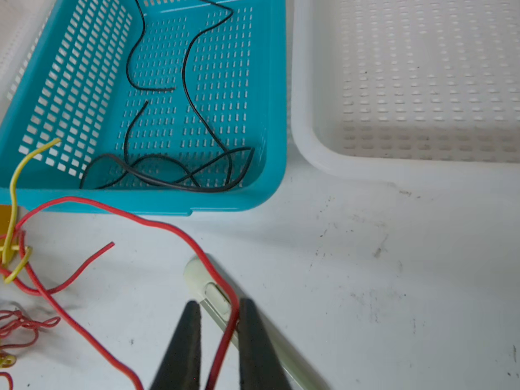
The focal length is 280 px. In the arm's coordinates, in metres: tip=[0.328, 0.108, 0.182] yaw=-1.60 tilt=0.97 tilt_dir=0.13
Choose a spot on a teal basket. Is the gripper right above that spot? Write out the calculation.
Teal basket: at (77, 101)
Going straight down, the gripper lands at: (261, 314)
Gap right in the picture ~ -0.195 m
Gap up in the picture ~ 0.207 m
Picture right, in the arm's axes = (cos(yaw), sin(yaw)) = (cos(-1.60), sin(-1.60)) = (-0.029, -1.000)
Picture up, in the arm's axes = (-sin(yaw), cos(yaw)) = (1.000, -0.029)
Move = gap right * picture right + gap up * picture up = -0.195 * (-0.029, -1.000) + 0.207 * (1.000, -0.029) = (0.213, 0.189) m
Goal = tip + move = (0.328, 0.108) + (0.213, 0.189) = (0.541, 0.297) m
Distance to move = sqrt(0.213**2 + 0.189**2) = 0.285 m
Lined up (within 0.02 m)? 0.285 >= 0.02, so no
